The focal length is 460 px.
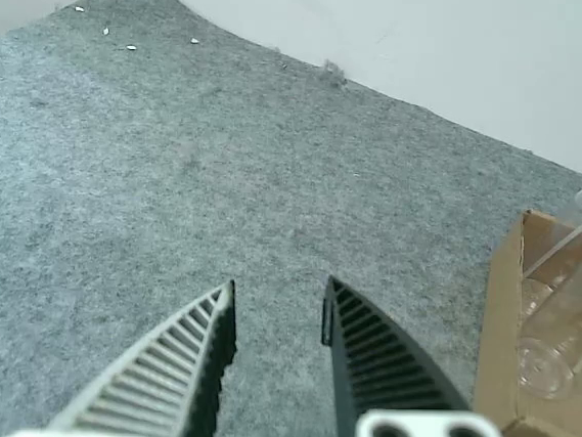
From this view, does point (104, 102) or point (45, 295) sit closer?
point (45, 295)

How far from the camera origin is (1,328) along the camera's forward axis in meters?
0.222

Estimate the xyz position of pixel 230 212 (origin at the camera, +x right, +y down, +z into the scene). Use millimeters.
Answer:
(-38, -4, 286)

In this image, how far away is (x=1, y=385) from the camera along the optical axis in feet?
0.678

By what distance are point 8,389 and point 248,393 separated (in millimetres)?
107

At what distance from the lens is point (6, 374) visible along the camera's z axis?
21.0cm

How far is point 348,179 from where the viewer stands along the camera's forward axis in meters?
0.324

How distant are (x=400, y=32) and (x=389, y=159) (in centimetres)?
18.3

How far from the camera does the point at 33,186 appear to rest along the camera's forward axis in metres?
0.278

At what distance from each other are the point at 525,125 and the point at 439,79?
0.094m

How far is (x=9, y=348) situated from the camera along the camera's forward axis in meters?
0.217

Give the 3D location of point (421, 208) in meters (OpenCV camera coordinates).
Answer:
(0.090, -0.007, 0.317)

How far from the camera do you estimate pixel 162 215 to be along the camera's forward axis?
27.7 cm

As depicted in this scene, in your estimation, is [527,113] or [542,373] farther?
[527,113]

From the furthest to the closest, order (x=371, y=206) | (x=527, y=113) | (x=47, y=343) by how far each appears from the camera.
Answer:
1. (x=527, y=113)
2. (x=371, y=206)
3. (x=47, y=343)

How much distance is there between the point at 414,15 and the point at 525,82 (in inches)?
4.84

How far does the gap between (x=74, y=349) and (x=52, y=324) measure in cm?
1.8

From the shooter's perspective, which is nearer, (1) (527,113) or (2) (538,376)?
(2) (538,376)

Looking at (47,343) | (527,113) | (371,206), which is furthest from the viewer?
(527,113)

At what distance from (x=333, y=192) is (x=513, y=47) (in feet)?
0.839

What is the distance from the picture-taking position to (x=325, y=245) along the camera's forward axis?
11.05 inches

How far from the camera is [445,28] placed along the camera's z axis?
1.479 feet

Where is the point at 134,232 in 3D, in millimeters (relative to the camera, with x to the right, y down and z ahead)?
(-91, 8, 266)
